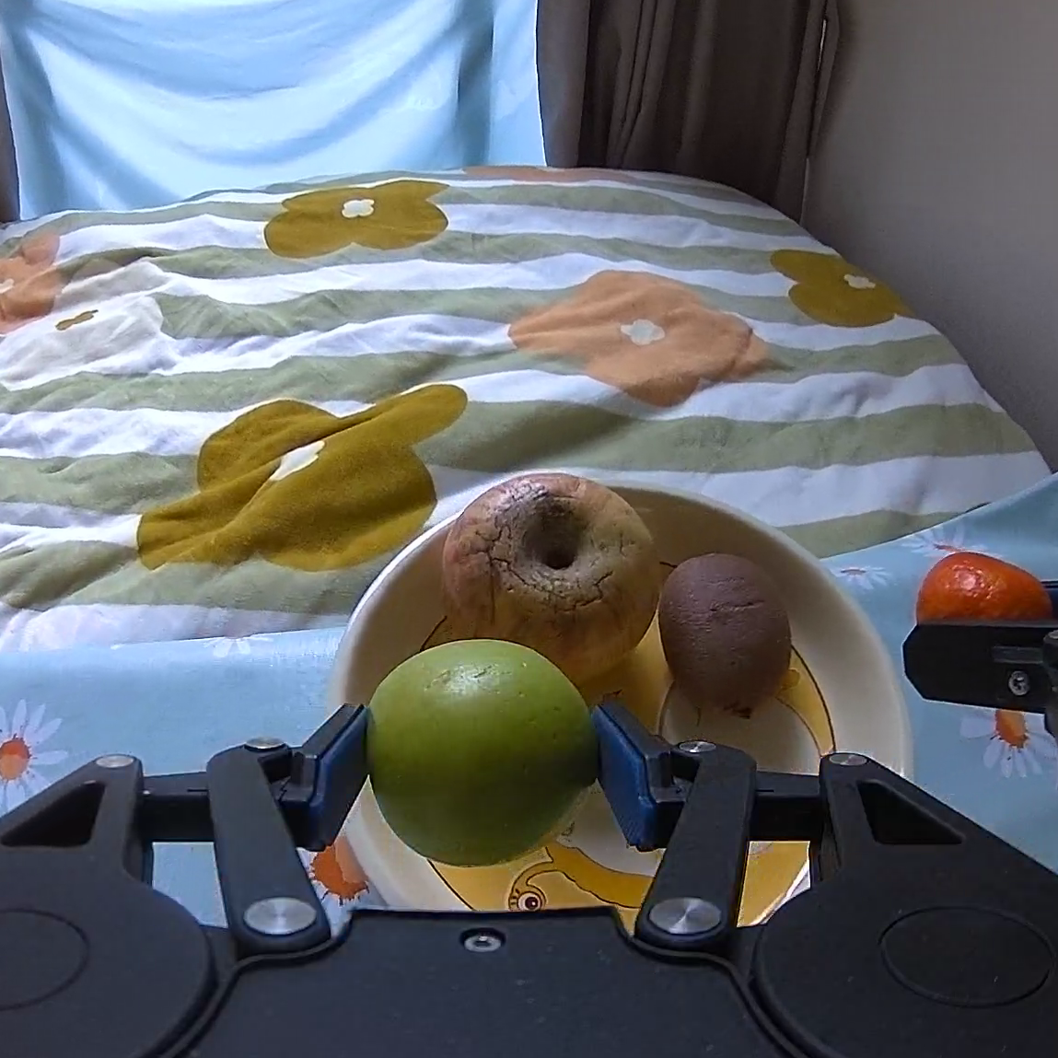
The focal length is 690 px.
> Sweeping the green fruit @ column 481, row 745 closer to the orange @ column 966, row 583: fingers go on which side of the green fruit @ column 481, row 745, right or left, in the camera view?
left
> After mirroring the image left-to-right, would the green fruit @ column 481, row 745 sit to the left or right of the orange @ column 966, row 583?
right
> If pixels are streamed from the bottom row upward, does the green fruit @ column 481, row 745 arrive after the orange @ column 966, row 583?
no
